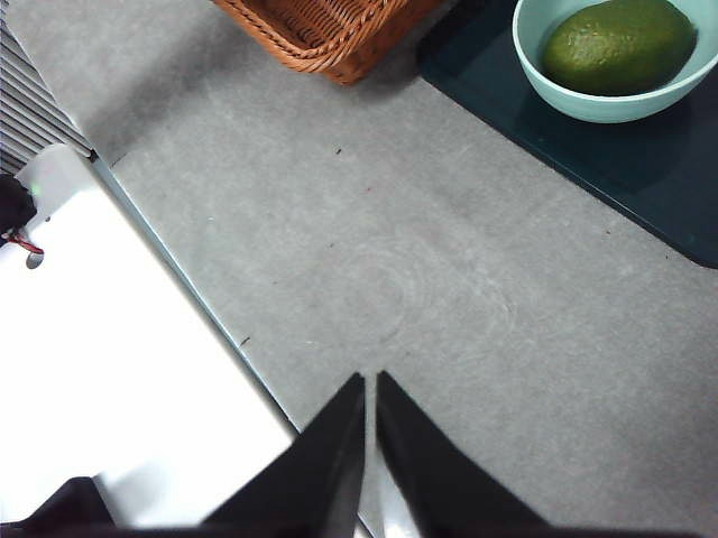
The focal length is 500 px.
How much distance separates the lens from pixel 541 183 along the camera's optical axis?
0.33 meters

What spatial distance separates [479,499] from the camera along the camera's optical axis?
2.81 inches

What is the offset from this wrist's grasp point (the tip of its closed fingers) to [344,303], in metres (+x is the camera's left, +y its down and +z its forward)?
(0.017, -0.005, 0.221)

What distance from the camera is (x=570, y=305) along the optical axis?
30.2 cm

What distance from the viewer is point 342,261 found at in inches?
13.99

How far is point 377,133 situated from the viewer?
0.38m

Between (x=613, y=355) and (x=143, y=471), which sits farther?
(x=143, y=471)

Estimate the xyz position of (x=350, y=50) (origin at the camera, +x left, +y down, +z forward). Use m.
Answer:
(0.012, -0.146, 0.342)

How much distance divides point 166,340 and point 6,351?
0.15 metres

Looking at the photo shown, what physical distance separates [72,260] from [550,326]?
1.242 feet

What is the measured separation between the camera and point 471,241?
13.09 inches

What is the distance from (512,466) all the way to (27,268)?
41.9cm

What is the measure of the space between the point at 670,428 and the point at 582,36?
22.4cm

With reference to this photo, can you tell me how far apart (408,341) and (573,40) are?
0.21 m

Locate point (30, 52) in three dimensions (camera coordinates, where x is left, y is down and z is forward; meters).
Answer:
(0.367, -0.235, 0.550)

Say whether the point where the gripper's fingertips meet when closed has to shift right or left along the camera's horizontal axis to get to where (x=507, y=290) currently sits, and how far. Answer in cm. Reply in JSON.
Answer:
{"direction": "right", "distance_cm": 8.6}

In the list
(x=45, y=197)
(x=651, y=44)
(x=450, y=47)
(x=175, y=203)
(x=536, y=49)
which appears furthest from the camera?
(x=45, y=197)

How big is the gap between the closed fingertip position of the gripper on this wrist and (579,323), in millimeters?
213

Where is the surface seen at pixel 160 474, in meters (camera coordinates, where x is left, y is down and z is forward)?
(0.138, 0.139, 0.340)

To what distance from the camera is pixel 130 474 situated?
0.35 meters

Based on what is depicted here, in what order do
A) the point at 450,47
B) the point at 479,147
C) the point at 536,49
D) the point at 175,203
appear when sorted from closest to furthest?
the point at 536,49 < the point at 479,147 < the point at 450,47 < the point at 175,203

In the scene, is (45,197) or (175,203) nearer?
(175,203)

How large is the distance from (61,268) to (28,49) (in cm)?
29.5

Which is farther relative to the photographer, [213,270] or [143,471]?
[213,270]

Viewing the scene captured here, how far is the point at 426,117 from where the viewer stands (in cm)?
37.5

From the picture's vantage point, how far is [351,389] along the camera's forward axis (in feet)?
0.37

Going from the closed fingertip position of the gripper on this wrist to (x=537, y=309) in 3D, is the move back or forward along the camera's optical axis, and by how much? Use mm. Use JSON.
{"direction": "forward", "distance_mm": 183}
